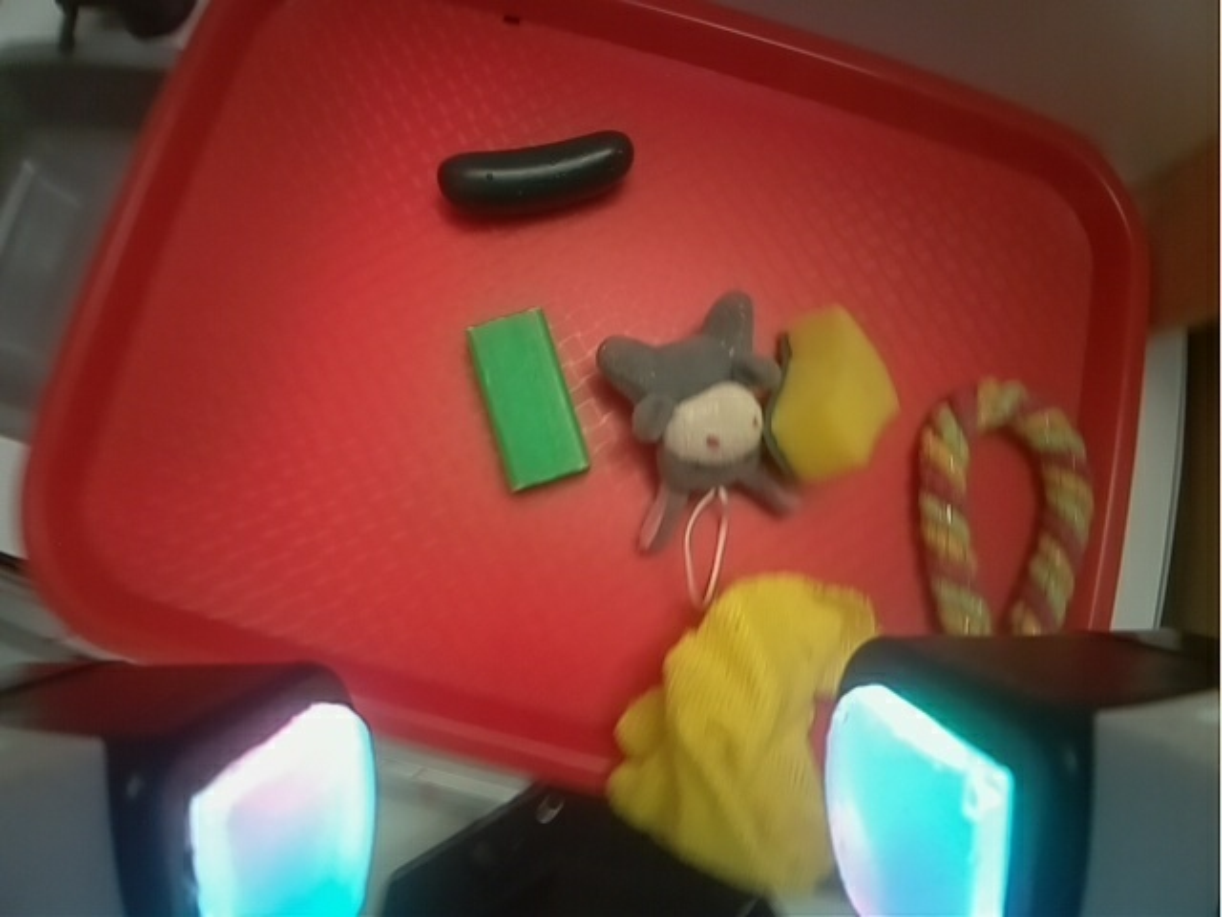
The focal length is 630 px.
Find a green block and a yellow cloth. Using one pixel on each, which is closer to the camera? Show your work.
Green block: pixel (520, 373), depth ≈ 22.4 cm
Yellow cloth: pixel (718, 778), depth ≈ 17.7 cm
Depths: 17.7 < 22.4
Closer: yellow cloth
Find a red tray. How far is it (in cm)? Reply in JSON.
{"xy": [264, 472], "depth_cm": 23.4}
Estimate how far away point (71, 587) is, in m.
0.21
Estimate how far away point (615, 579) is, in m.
0.23
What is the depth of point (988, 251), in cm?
25.7
